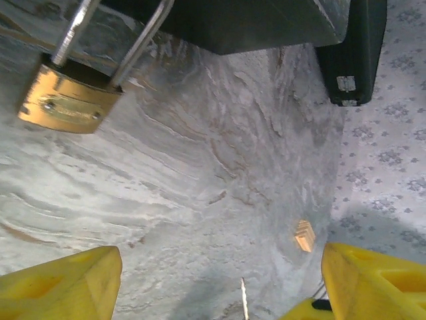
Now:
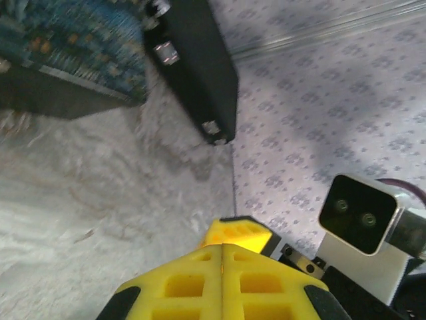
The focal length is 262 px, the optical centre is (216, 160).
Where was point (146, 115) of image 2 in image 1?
[286, 58]
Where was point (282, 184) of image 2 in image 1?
[401, 163]
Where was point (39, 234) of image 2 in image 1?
[182, 191]
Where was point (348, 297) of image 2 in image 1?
out of view
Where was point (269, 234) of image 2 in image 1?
moved
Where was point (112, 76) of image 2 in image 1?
out of view
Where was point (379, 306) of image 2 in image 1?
moved
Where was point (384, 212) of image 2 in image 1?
out of view
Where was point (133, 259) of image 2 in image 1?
[252, 226]
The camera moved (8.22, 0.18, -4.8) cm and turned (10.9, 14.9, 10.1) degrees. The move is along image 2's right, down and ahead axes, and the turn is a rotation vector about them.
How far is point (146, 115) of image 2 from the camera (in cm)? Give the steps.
Match in image 1: (286, 58)
Lens distortion: small
Corrected for the turn = (286, 58) rotated by (-10.9, -14.9, -10.1) degrees = (201, 110)
Disparity in x = 201 - 146 = 55 px
Pixels from centre = 201 - 216 = -15 px
Depth = (focal length · move right - pixels from centre · move ahead) / disparity = (262 · 8.22 - (-15) · (-4.8)) / 55 = (2153.64 - 72) / 55 = 2081.64 / 55 = 37.8 cm
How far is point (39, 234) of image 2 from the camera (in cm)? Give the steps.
Match in image 1: (182, 191)
Lens distortion: small
Corrected for the turn = (182, 191) rotated by (-10.9, -14.9, -10.1) degrees = (117, 260)
Disparity in x = 117 - 39 = 78 px
Pixels from centre = 117 - 216 = -99 px
Depth = (focal length · move right - pixels from centre · move ahead) / disparity = (262 · 8.22 - (-99) · (-4.8)) / 78 = (2153.64 - 475.2) / 78 = 1678.44 / 78 = 21.5 cm
